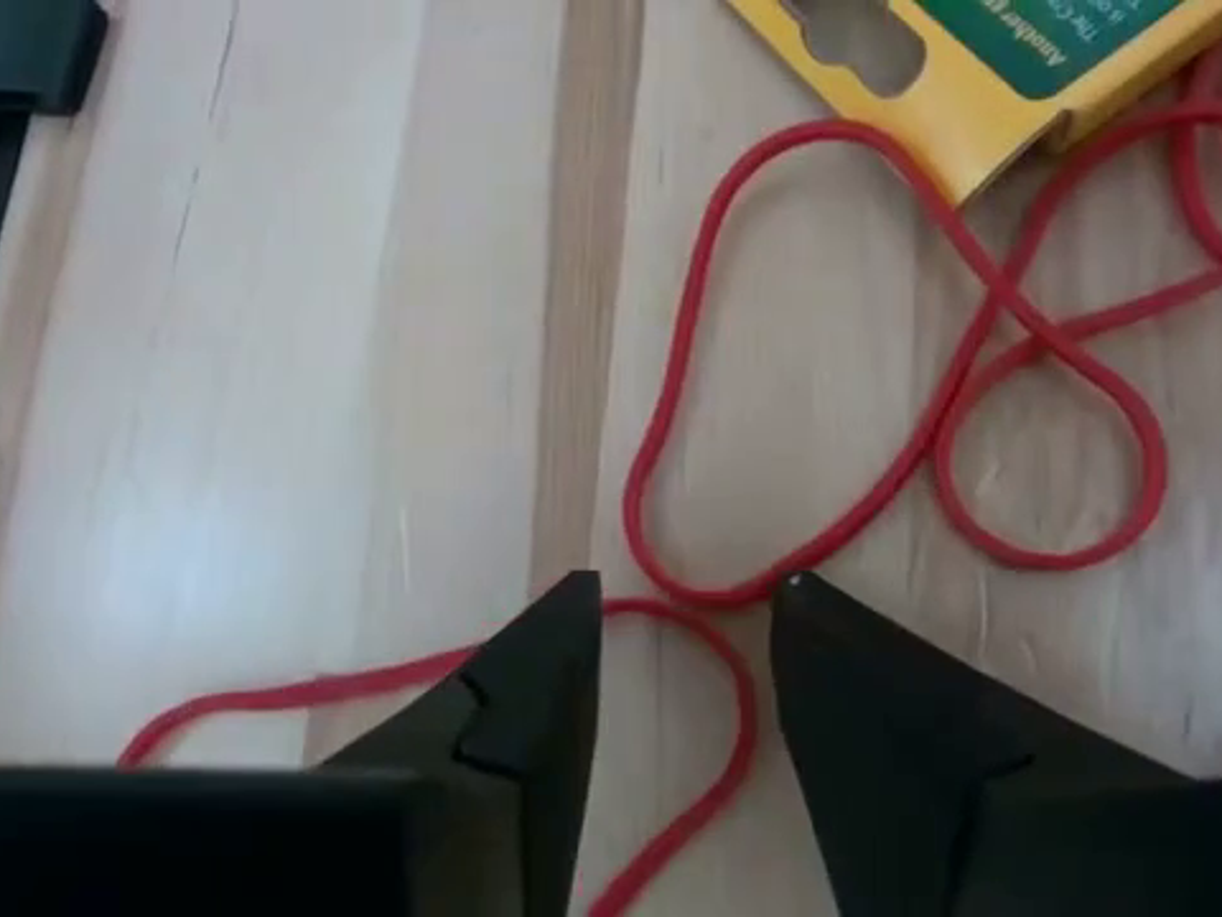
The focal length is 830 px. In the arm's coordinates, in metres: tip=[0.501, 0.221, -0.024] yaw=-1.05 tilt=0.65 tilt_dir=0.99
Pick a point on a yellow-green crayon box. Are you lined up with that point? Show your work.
Yellow-green crayon box: pixel (1034, 67)
Spot straight below the gripper: (701, 605)
Gap right in the image ~ 0.047 m
Gap up in the image ~ 0.066 m
Image right, in the arm's axes = (cos(yaw), sin(yaw)) = (cos(-1.05), sin(-1.05)) = (0.498, -0.867)
Image up, in the arm's axes = (-sin(yaw), cos(yaw)) = (0.867, 0.498)
Move = gap right * image right + gap up * image up = 0.047 * (0.498, -0.867) + 0.066 * (0.867, 0.498) = (0.081, -0.008) m
Goal = tip + move = (0.501, 0.221) + (0.081, -0.008) = (0.582, 0.213) m
Distance to move = sqrt(0.081**2 + (-0.008)**2) = 0.081 m
Lined up (within 0.02 m)? 0.081 >= 0.02, so no
